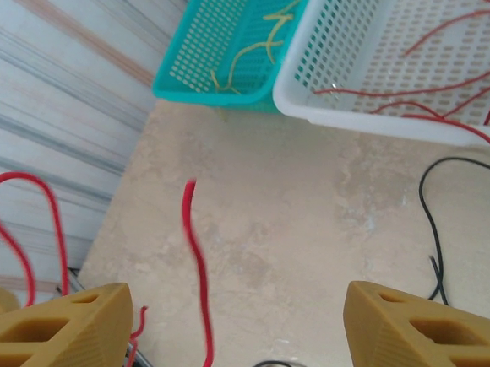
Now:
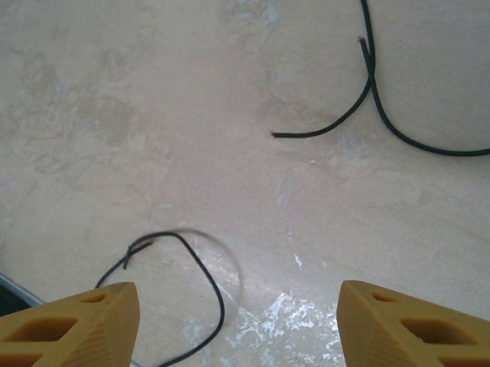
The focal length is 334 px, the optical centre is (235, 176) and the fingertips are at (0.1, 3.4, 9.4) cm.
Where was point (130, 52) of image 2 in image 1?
[271, 227]
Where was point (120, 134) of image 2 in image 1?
[257, 281]
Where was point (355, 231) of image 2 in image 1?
out of view
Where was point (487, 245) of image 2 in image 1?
out of view
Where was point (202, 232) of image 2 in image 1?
out of view
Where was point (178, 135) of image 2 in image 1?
[299, 291]
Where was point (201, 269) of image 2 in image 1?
out of view
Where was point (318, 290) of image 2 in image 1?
out of view
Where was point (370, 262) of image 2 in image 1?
out of view
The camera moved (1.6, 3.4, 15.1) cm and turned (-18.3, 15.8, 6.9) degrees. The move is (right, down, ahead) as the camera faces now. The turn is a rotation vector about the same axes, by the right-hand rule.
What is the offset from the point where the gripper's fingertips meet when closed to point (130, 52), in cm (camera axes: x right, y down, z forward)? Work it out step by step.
Match in image 1: (271, 227)
Lens distortion: small
With the camera's turn undone = (271, 227) rotated by (18.3, -15.8, -6.9) degrees = (177, 120)
Parallax in y = 120 − 52 = 68 px
Pixels from centre = 120 − 176 = -56 px
Depth = (focal length × move down − pixels from centre × move ahead) / parallax = (334 × 3.4 − (-56) × 15.1) / 68 = (1135.6 − (-845.6)) / 68 = 1981.2 / 68 = 29.1 cm
Right of the camera ≈ -9.2 cm
Down from the camera ≈ -10.9 cm
Offset = (right, down, depth) − fingertips = (-9.2, -10.9, 29.1) − (0.1, 3.4, 9.4) = (-9.3, -14.3, 19.7) cm
Between the fingers? no
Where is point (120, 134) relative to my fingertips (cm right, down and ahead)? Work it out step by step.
Match in image 1: (257, 281)
Lens distortion: small
With the camera's turn undone = (257, 281) rotated by (18.3, -15.8, -6.9) degrees = (170, 174)
Parallax in x = 170 − 120 = 50 px
Pixels from centre = 170 − 235 = -65 px
Depth = (focal length × move right − pixels from centre × move ahead) / parallax = (334 × 1.6 − (-65) × 15.1) / 50 = (534.4 − (-981.5)) / 50 = 1515.9 / 50 = 30.3 cm
Right of the camera = (x − centre x) × depth / focal length = (120 − 235) × 30.3 / 334 = -10.4 cm
Down from the camera = (y − centre y) × depth / focal length = (134 − 176) × 30.3 / 334 = -3.8 cm
Offset = (right, down, depth) − fingertips = (-10.4, -3.8, 30.3) − (0.1, 3.4, 9.4) = (-10.5, -7.2, 20.9) cm
Between the fingers? no
